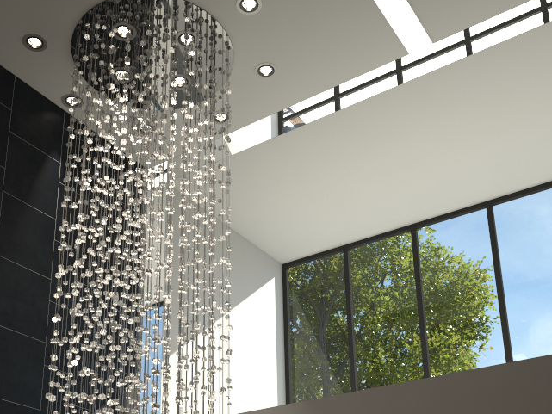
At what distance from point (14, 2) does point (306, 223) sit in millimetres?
4064

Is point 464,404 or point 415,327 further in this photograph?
point 415,327

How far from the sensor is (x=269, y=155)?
7601 mm

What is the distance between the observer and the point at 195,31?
616cm

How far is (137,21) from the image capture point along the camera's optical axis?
6051 mm

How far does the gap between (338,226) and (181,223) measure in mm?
4096

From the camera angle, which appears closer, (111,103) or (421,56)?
(111,103)

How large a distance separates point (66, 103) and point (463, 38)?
3377 mm

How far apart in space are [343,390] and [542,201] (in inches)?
115

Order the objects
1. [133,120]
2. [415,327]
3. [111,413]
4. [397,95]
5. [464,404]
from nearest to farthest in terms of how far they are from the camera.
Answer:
[111,413] → [464,404] → [133,120] → [397,95] → [415,327]

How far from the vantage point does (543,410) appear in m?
4.90

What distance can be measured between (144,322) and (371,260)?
3177mm

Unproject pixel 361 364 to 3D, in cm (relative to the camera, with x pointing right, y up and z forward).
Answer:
(99, -179, 840)

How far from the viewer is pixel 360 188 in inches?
322

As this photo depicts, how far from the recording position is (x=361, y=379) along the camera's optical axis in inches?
327

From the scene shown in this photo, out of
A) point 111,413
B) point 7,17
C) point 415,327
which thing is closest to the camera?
point 111,413

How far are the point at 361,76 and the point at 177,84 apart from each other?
155 centimetres

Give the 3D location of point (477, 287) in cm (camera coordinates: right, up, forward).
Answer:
(216, -87, 809)

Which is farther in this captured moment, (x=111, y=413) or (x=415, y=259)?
(x=415, y=259)

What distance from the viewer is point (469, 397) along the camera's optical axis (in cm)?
520

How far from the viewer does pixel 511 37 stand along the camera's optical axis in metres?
6.39

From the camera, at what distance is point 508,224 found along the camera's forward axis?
27.0ft

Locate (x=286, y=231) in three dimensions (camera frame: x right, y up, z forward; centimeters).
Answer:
(12, -29, 890)
